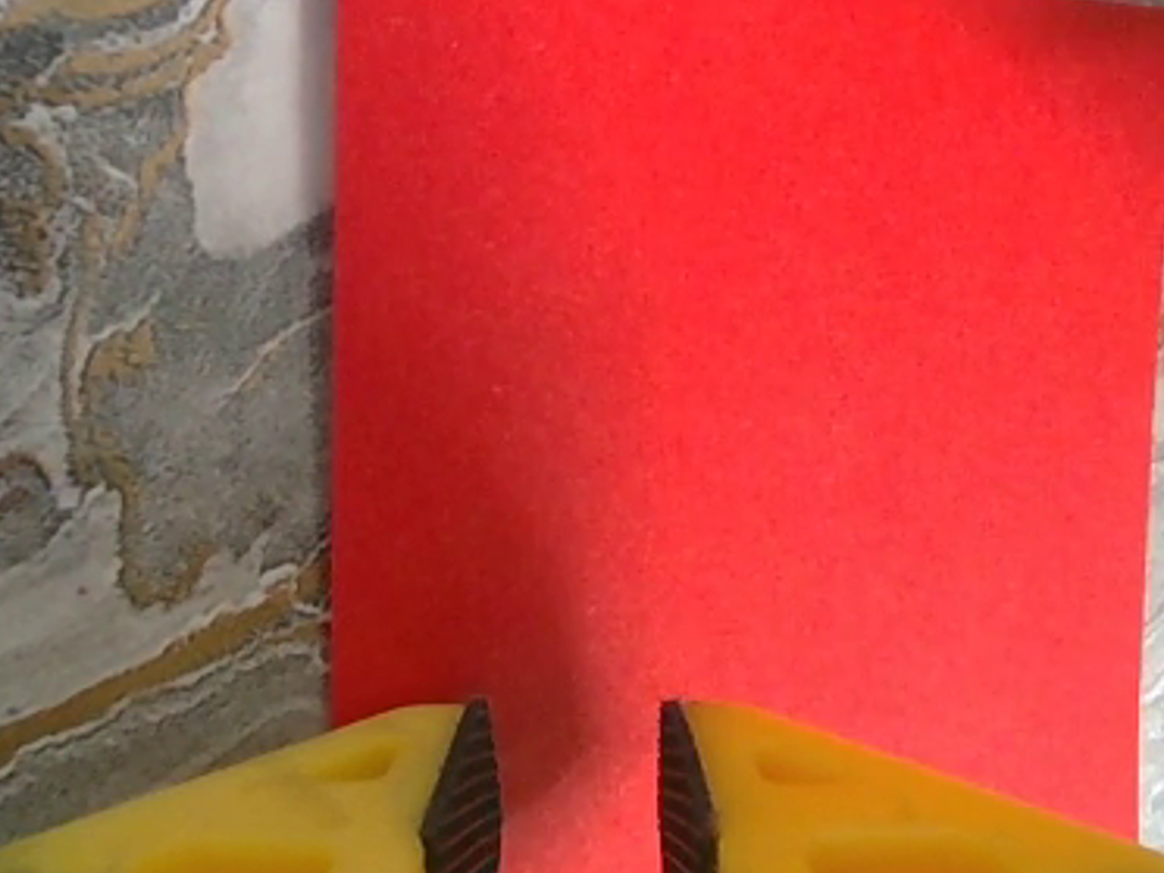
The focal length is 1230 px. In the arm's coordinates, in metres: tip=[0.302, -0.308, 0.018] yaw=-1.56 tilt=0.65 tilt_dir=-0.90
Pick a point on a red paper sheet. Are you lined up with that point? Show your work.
Red paper sheet: pixel (749, 267)
Spot straight below the gripper: (542, 750)
Gap right in the picture ≈ 0.018 m
Gap up in the picture ≈ 0.038 m
Picture right, in the arm's axes = (cos(yaw), sin(yaw)) = (cos(-1.56), sin(-1.56)) = (0.011, -1.000)
Picture up, in the arm's axes = (-sin(yaw), cos(yaw)) = (1.000, 0.011)
Move = gap right * picture right + gap up * picture up = 0.018 * (0.011, -1.000) + 0.038 * (1.000, 0.011) = (0.038, -0.018) m
Target = tip + move = (0.302, -0.308) + (0.038, -0.018) = (0.340, -0.326) m
Length of the move = sqrt(0.038^2 + (-0.018)^2) = 0.042 m
Lined up (within 0.02 m)? 0.042 >= 0.02, so no
